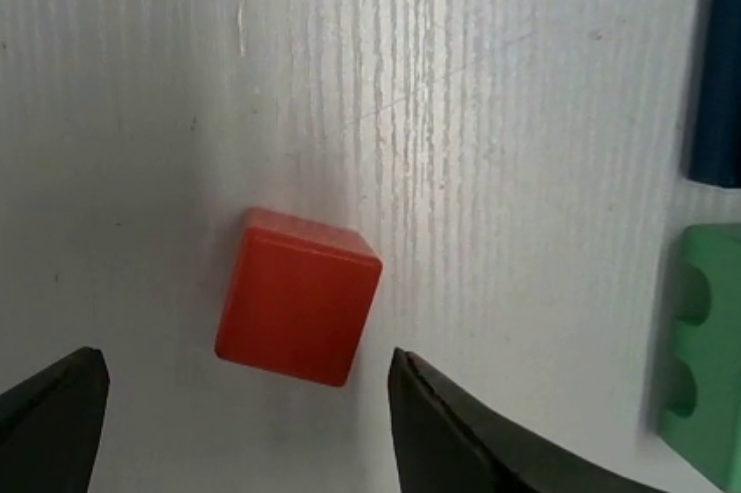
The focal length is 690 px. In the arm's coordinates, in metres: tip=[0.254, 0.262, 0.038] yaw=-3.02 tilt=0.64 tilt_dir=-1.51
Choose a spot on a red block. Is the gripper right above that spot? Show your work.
Red block: pixel (303, 277)
Where the gripper would land: (245, 368)
Error right in the image: about 0.013 m
Error up in the image: about 0.021 m
Image right, in the arm's axes = (cos(yaw), sin(yaw)) = (cos(-3.02), sin(-3.02)) = (-0.993, -0.121)
Image up, in the arm's axes = (-sin(yaw), cos(yaw)) = (0.121, -0.993)
Move = error right * image right + error up * image up = 0.013 * (-0.993, -0.121) + 0.021 * (0.121, -0.993) = (-0.010, -0.022) m
Goal = tip + move = (0.254, 0.262) + (-0.010, -0.022) = (0.244, 0.240) m
Length of the move = sqrt((-0.010)^2 + (-0.022)^2) = 0.024 m
Lined up (within 0.02 m)? 0.024 >= 0.02, so no
